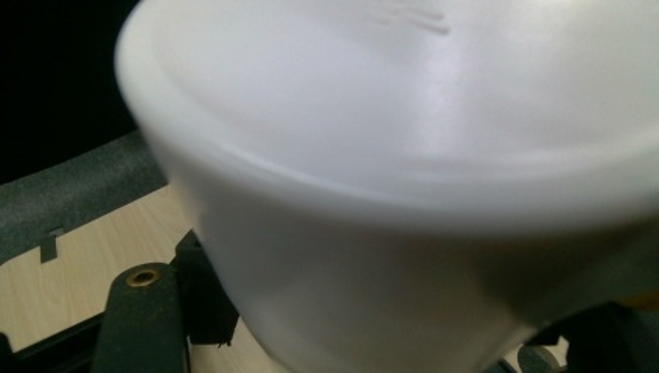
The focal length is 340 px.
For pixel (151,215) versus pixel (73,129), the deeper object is pixel (73,129).
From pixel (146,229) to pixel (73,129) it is 1054 mm.
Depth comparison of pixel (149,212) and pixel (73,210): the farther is pixel (73,210).
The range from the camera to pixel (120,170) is 1398 mm.
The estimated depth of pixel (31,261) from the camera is 464 mm.
